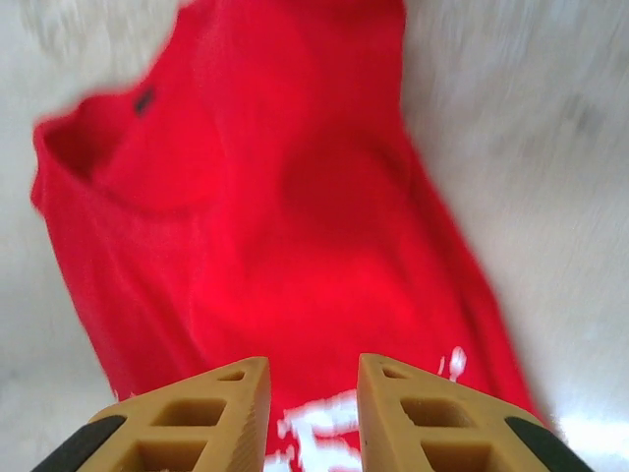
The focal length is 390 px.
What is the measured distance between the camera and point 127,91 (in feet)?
0.71

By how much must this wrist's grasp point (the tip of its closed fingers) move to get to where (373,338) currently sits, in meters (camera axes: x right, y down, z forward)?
(0.022, 0.005, 0.051)

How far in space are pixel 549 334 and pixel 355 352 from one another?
70 millimetres

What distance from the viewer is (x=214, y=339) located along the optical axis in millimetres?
168

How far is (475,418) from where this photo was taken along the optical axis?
64 mm

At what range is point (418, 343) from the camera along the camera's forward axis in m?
0.14

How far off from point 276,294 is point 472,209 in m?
0.08

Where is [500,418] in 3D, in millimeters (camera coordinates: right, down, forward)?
(31, 31, 64)

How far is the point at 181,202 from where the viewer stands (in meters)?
0.21

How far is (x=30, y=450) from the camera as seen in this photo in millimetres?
373

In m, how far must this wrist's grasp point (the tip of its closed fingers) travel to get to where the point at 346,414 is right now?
0.06

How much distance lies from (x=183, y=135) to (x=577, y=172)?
17.3 cm

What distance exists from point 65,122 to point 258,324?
18.0 centimetres

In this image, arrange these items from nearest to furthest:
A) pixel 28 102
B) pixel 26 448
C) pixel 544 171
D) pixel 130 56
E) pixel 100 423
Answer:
pixel 100 423, pixel 544 171, pixel 130 56, pixel 28 102, pixel 26 448

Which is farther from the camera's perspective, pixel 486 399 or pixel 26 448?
pixel 26 448

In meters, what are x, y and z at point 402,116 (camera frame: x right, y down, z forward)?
(0.035, -0.046, 0.151)

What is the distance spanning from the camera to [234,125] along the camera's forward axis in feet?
0.47

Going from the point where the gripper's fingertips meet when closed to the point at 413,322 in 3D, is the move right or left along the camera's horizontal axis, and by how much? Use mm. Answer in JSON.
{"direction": "right", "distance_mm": 36}

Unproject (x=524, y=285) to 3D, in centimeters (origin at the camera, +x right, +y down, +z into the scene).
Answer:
(7.7, 1.9, 13.9)

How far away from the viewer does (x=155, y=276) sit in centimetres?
22.1

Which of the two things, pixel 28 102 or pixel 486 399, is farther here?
pixel 28 102

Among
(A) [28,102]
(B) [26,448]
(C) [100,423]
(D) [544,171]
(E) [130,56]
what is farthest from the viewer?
(B) [26,448]

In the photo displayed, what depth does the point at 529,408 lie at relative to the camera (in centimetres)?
13.6

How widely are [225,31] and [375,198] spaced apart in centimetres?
8.0

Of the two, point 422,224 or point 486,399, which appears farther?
point 422,224

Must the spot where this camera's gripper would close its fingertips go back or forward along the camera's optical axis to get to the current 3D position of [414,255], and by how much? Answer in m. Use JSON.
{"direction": "forward", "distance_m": 0.047}

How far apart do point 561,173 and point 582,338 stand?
5.7cm
